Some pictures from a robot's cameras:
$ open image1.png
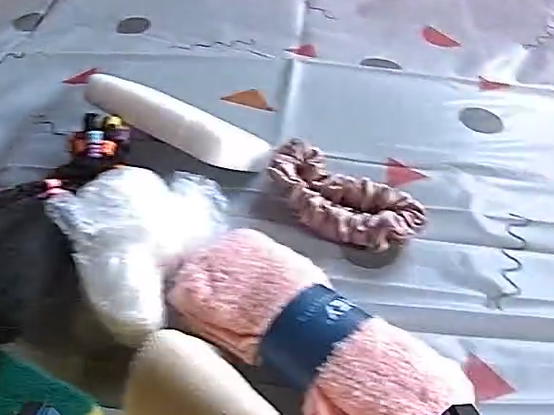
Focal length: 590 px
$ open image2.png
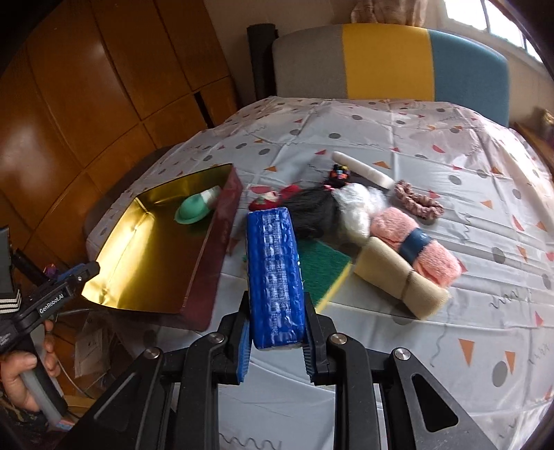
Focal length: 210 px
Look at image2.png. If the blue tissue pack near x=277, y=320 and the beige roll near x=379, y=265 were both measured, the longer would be the beige roll.
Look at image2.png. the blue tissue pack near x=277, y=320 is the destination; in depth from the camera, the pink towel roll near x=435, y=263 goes closer
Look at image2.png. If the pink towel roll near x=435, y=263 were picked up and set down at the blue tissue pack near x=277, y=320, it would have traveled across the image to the left.
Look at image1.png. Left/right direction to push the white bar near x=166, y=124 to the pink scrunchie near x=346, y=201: right.
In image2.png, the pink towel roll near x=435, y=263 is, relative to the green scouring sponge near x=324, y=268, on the right.
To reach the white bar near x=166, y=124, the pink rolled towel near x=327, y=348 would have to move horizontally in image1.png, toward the left.
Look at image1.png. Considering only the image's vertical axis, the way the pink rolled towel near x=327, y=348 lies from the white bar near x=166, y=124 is down.
